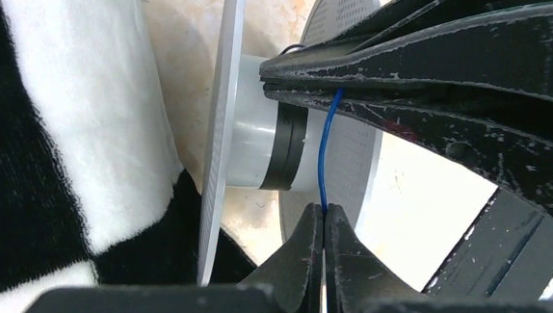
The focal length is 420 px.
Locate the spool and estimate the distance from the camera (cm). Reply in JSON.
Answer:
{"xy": [249, 147], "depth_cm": 22.8}

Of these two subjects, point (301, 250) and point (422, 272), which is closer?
point (301, 250)

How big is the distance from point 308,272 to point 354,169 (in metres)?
0.112

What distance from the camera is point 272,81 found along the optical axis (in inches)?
5.91

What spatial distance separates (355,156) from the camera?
0.190 m

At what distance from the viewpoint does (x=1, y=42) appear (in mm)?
176

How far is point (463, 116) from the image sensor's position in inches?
4.17

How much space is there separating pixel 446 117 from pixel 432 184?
311 millimetres

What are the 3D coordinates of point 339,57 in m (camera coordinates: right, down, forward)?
(0.020, -0.031, 0.129)

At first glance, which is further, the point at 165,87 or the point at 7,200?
the point at 165,87

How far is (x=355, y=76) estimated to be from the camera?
0.125 m

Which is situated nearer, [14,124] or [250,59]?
[14,124]

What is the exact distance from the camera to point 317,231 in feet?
0.367

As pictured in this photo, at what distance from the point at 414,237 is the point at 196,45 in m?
0.267

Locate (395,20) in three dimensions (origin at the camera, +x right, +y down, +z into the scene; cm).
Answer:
(4.4, -5.0, 14.9)

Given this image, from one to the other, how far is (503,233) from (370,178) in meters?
0.314

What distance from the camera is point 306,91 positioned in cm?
14.3

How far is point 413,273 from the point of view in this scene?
0.395m
